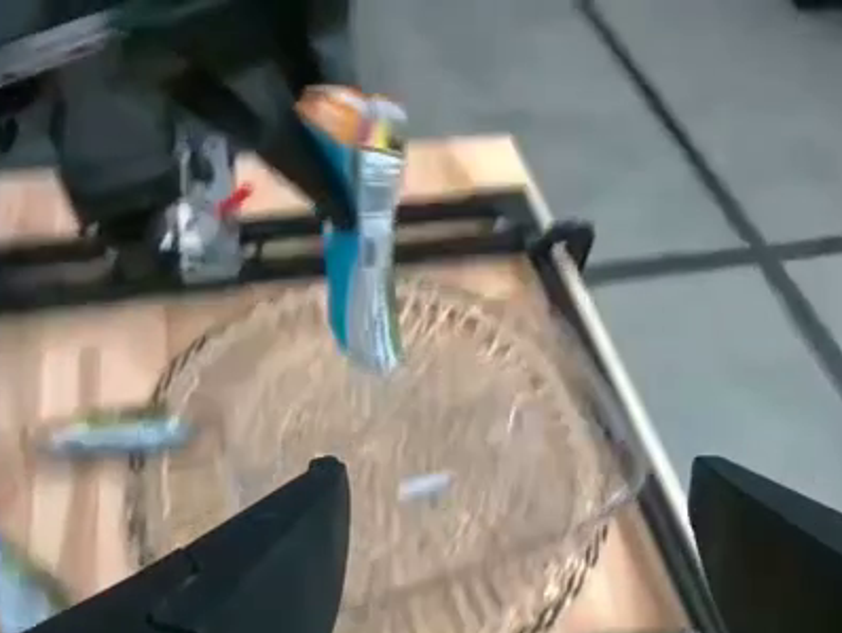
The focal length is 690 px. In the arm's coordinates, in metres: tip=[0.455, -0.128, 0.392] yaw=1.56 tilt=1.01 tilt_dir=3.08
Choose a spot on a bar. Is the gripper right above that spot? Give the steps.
Bar: at (354, 242)
Going straight down, the gripper lands: below the image
Gap right in the image ~ -0.045 m
Gap up in the image ~ 0.125 m
Image right, in the arm's axes = (cos(yaw), sin(yaw)) = (cos(1.56), sin(1.56)) = (0.011, 1.000)
Image up, in the arm's axes = (-sin(yaw), cos(yaw)) = (-1.000, 0.011)
Move = gap right * image right + gap up * image up = -0.045 * (0.011, 1.000) + 0.125 * (-1.000, 0.011) = (-0.125, -0.044) m
Goal = tip + move = (0.455, -0.128) + (-0.125, -0.044) = (0.330, -0.172) m
Length of the move = sqrt((-0.125)**2 + (-0.044)**2) = 0.133 m
Lined up (within 0.02 m)? 0.133 >= 0.02, so no
